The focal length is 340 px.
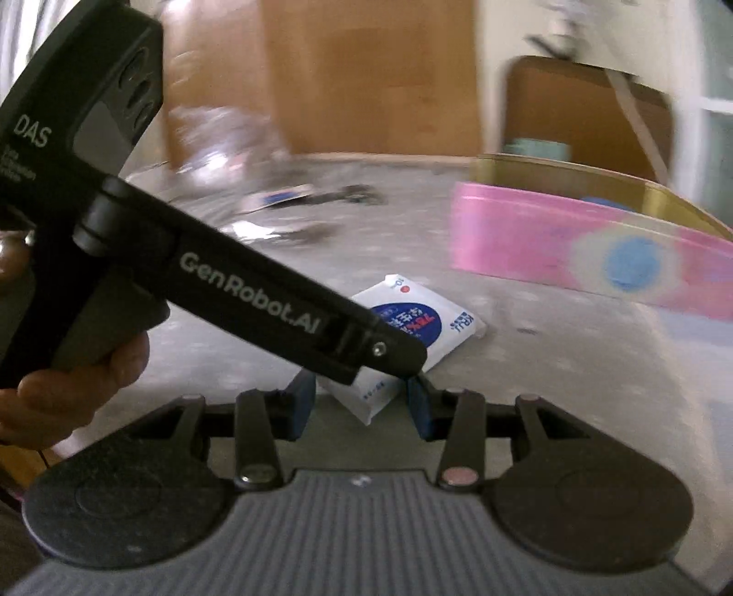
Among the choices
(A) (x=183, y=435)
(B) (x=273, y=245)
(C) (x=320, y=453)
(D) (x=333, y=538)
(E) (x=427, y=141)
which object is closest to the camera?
(D) (x=333, y=538)

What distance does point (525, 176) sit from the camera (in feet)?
1.553

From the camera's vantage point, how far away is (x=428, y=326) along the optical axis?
0.176 meters

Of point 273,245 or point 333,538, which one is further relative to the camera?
point 273,245

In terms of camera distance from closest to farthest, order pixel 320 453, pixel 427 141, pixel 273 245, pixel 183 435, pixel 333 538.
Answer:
1. pixel 333 538
2. pixel 183 435
3. pixel 320 453
4. pixel 273 245
5. pixel 427 141

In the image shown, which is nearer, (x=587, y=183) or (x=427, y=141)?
(x=587, y=183)

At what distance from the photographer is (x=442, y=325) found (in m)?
0.179

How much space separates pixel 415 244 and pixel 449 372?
6.69 inches

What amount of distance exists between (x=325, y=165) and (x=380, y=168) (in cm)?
11.3

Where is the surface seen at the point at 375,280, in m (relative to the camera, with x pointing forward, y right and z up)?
(0.261, 0.011, 0.012)

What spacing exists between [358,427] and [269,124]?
0.635 metres

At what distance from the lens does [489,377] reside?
168mm

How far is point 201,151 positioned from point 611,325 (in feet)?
2.362

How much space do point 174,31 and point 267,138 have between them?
0.424m

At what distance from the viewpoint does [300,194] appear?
0.482m

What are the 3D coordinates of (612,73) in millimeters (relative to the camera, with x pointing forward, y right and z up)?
(383, 447, 395)

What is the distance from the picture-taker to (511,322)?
0.206 metres

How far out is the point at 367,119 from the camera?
578mm

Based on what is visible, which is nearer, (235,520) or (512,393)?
(235,520)

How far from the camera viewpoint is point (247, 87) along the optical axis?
0.591 meters

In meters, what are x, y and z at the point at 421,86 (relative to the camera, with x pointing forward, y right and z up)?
(0.518, 0.106, 0.371)

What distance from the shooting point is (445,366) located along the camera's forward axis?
0.582 ft

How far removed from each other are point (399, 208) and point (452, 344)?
293mm
